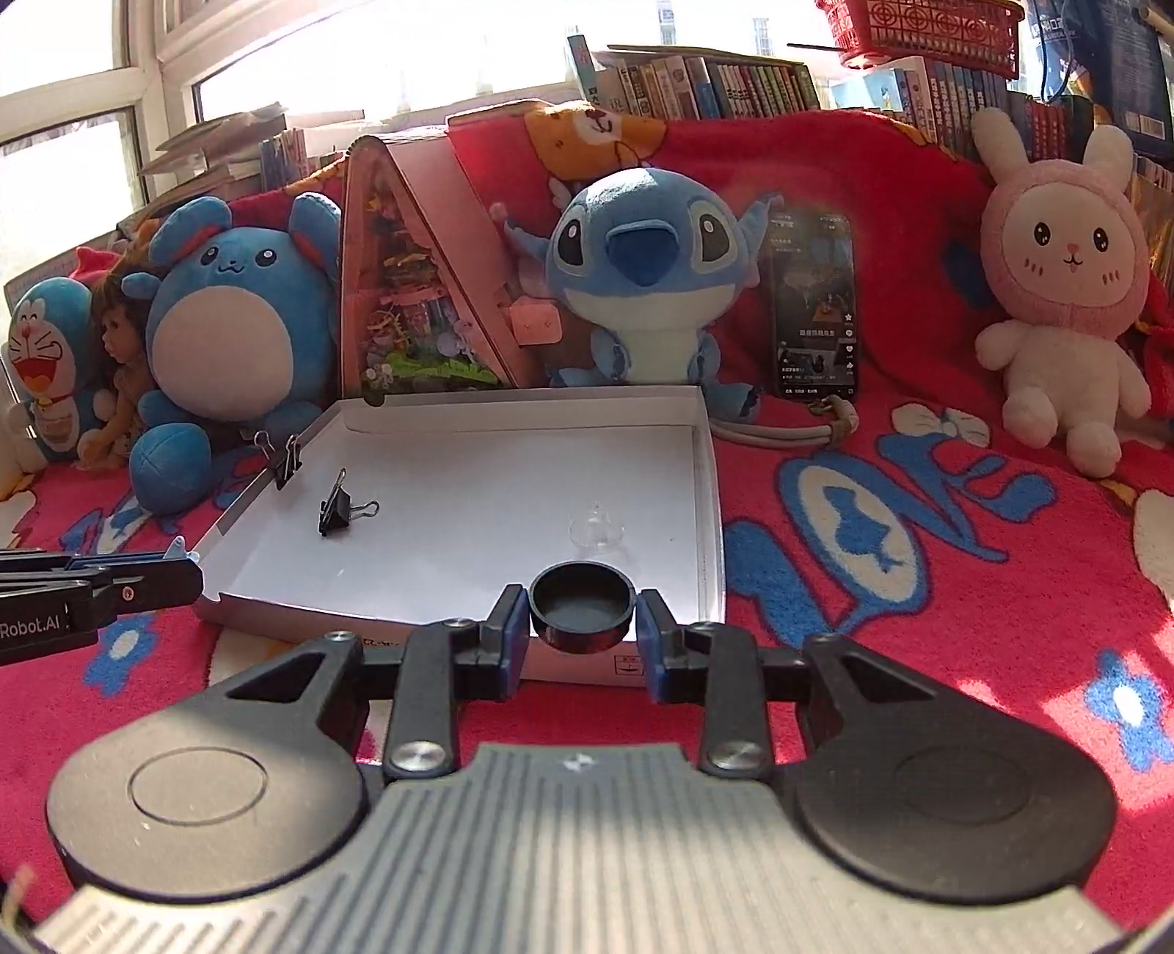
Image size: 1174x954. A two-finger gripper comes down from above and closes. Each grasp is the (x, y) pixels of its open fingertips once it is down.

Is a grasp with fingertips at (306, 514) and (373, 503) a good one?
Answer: Yes

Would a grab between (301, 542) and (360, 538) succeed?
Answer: No

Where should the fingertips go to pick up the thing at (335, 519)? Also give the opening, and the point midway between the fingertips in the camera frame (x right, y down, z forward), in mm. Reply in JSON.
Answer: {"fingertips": [[307, 520], [365, 504]], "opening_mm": 42, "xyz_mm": [-164, 30, 340]}

